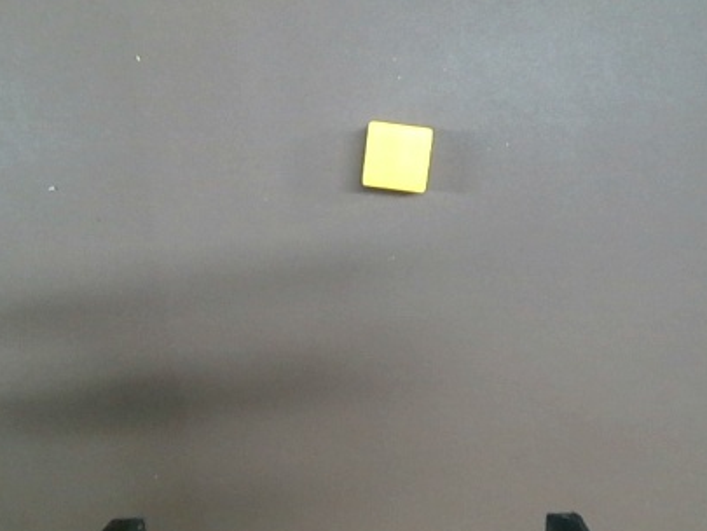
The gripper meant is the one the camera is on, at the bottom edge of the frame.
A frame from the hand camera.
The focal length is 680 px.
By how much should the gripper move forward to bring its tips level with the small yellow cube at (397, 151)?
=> 39.1 centimetres.
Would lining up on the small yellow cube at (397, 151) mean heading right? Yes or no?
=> Yes.
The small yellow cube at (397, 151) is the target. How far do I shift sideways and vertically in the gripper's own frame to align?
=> 1.9 centimetres right, 11.8 centimetres up.
